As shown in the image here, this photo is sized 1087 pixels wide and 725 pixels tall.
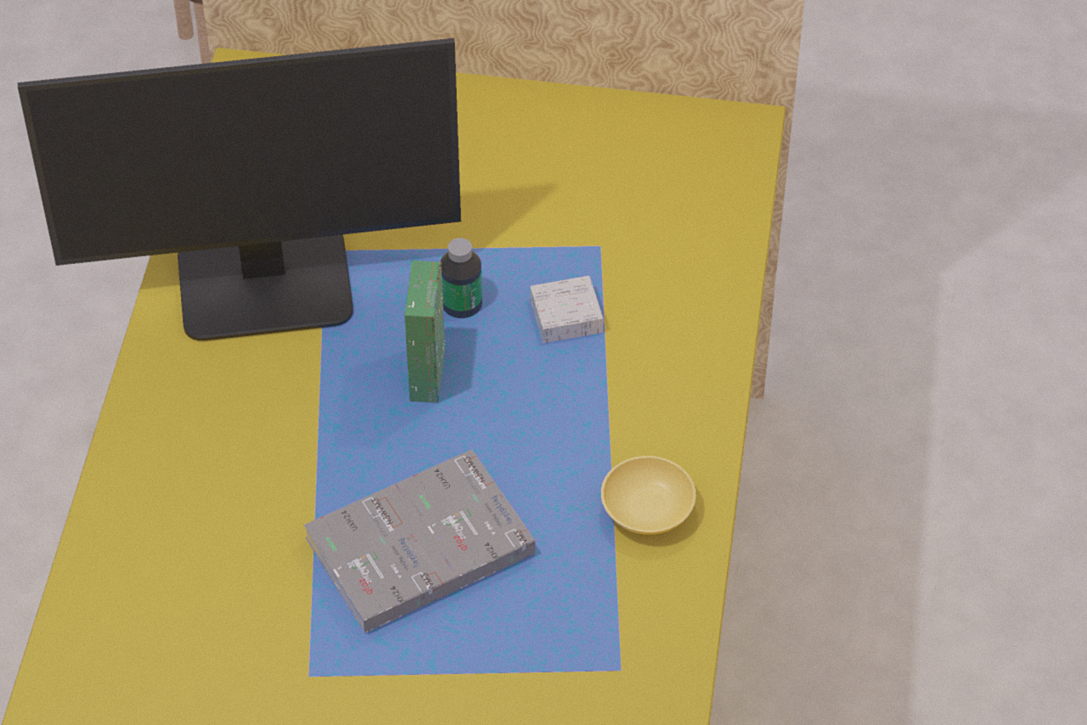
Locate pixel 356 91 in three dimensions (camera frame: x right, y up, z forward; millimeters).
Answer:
(-227, 329, 3254)

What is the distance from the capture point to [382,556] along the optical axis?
10.514 ft

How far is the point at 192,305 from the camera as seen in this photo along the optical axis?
3.475m

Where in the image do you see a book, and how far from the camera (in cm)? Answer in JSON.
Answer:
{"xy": [419, 540], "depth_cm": 322.0}

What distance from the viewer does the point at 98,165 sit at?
328.7cm

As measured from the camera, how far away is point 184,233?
3404 millimetres

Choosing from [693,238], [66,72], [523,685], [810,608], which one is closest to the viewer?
[523,685]

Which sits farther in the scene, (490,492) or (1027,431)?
(1027,431)

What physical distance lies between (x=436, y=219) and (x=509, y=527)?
0.453 metres

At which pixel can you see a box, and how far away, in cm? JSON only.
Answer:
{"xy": [566, 309], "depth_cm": 344.5}

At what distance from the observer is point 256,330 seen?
11.316 ft

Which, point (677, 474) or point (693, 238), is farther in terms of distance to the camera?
point (693, 238)

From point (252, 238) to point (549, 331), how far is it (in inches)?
15.63

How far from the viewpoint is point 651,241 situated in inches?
140.10

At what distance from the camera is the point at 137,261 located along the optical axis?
4.404 m

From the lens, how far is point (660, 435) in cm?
335.4

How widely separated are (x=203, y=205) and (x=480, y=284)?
1.206 ft

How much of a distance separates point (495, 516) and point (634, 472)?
18.7 cm

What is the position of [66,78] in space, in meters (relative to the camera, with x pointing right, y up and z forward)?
(-0.564, 0.336, 3.176)
